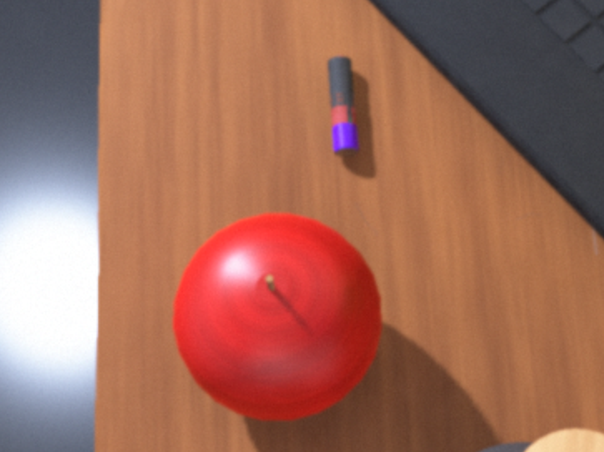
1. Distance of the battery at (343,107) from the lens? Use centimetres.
53.0
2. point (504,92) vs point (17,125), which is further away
point (17,125)
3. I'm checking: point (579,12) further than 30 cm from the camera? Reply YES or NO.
YES
